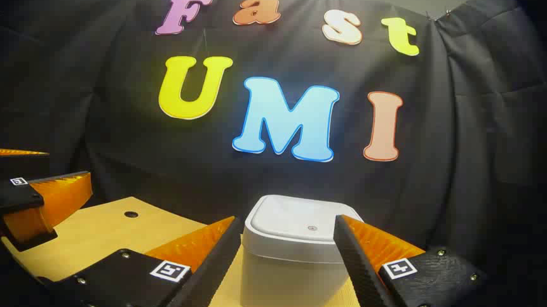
**Question:** closest to cam between the white desktop bin located at x=293, y=273 and the spot at pixel x=421, y=43? Answer in a sentence.
**Answer:** In the comparison between the white desktop bin located at x=293, y=273 and the spot at pixel x=421, y=43, the closer to the camera is the white desktop bin located at x=293, y=273.

**Question:** How much farther from the viewer is the spot at pixel x=254, y=146 than the spot at pixel x=316, y=265? Answer in a sentence.
**Answer:** In this image, the spot at pixel x=254, y=146 is behind the spot at pixel x=316, y=265 by roughly 43.0 cm.

**Question:** what depth is the spot at pixel x=253, y=26 at
Answer in a sentence.
**Answer:** The camera sees the spot at pixel x=253, y=26 at a depth of 67.2 cm.

